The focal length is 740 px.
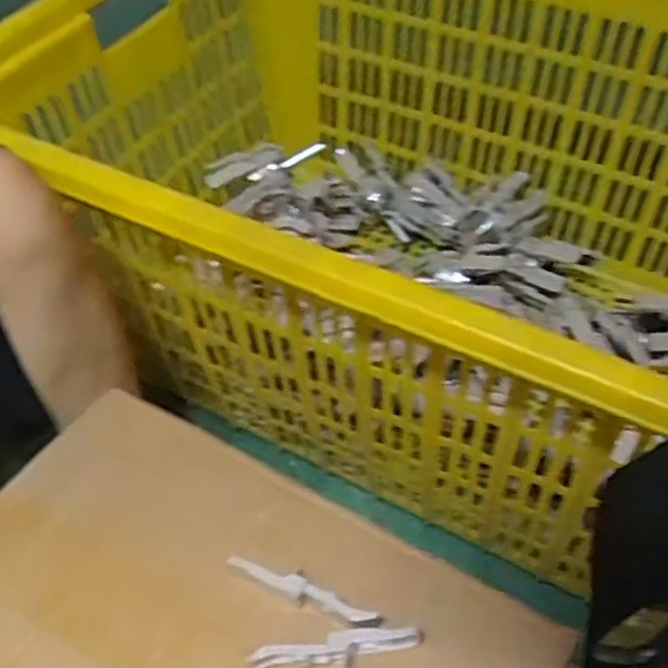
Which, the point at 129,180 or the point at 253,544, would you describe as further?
the point at 129,180

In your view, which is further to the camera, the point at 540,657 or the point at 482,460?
the point at 482,460

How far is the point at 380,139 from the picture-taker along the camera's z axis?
117.3 centimetres

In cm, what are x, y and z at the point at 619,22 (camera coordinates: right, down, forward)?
(31.8, -34.5, 85.8)

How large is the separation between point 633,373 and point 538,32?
2.113 ft

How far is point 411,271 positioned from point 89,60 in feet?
1.49

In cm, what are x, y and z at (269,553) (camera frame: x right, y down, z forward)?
(-4.1, 14.2, 46.9)

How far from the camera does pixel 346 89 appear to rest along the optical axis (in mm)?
1119

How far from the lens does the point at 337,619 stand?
43.3 cm

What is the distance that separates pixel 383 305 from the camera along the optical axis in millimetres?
499

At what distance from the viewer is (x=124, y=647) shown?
43.2cm

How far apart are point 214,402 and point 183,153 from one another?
14.57 inches

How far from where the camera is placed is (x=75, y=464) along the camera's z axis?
1.683 ft

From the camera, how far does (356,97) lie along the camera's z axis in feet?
3.68

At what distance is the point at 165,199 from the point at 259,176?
18.56 inches

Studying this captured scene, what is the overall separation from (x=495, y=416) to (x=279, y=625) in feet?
0.83

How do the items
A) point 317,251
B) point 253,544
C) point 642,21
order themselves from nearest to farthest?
1. point 253,544
2. point 317,251
3. point 642,21

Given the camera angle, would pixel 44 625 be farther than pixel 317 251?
No

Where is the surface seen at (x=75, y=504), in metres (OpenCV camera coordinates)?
(-0.175, 0.116, 0.496)

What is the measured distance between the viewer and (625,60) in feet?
2.94

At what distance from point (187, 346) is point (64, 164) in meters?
0.25

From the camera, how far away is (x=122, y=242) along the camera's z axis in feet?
2.25

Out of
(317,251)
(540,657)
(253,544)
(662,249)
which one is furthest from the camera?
(662,249)
